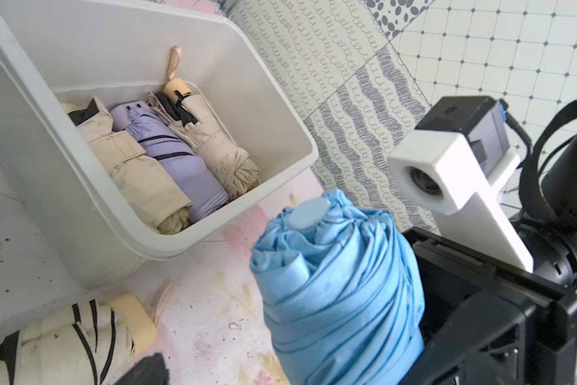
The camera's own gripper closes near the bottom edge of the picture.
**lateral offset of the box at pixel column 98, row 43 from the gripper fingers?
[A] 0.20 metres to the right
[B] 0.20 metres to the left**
B

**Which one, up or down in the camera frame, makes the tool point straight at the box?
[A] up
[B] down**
A

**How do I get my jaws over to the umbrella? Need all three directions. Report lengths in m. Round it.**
0.01 metres to the right, 0.00 metres up and 0.02 metres forward.

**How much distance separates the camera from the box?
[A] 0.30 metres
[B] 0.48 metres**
A

